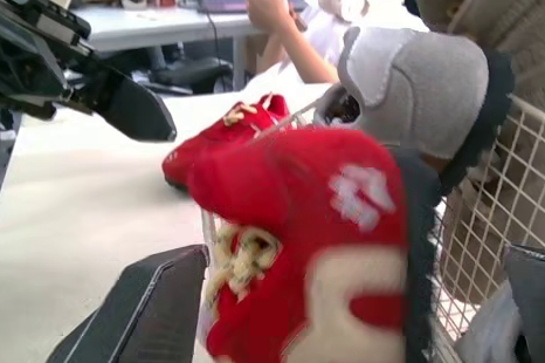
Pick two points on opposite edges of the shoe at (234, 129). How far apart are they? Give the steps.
Real size ≈ 15.8 cm
Edge pixels: (165, 180), (281, 96)
Apparent size = √((281 - 165)² + (180 - 96)²) = 143 px
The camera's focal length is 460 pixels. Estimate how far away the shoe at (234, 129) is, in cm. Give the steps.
Depth = focal length · real size / apparent size = 460 · 15.8 / 143 = 50.8 cm
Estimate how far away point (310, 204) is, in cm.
10.0
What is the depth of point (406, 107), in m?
0.173
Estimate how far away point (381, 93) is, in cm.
17.2
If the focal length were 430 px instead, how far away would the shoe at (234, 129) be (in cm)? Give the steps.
Depth = focal length · real size / apparent size = 430 · 15.8 / 143 = 47.5 cm
